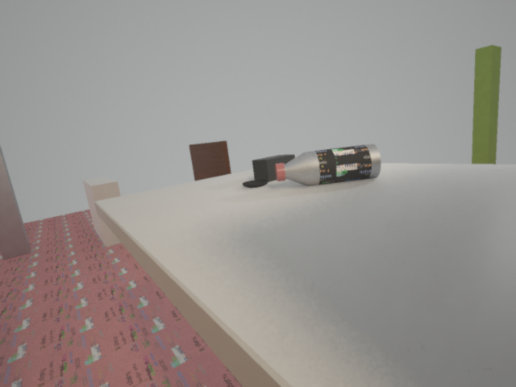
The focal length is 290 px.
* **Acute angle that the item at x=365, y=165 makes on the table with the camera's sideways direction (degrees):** 2
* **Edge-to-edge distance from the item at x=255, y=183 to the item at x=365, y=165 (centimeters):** 3.7
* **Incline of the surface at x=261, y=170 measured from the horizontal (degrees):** 90
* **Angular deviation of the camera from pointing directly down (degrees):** 79
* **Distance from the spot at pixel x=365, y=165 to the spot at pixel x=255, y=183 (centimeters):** 20.8
